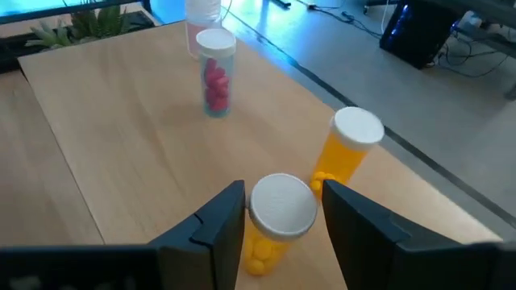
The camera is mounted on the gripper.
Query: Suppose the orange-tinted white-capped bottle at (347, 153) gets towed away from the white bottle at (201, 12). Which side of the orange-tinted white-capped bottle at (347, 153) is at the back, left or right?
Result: Left.
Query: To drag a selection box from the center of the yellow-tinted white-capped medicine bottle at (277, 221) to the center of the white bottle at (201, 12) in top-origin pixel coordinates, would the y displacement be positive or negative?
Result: Negative.
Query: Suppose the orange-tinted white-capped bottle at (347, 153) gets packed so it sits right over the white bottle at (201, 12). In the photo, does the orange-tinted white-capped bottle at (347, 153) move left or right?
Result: Left.
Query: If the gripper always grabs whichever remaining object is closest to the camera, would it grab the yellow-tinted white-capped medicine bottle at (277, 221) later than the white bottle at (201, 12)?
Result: No.
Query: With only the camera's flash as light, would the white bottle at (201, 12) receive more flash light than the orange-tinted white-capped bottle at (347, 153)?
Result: No.
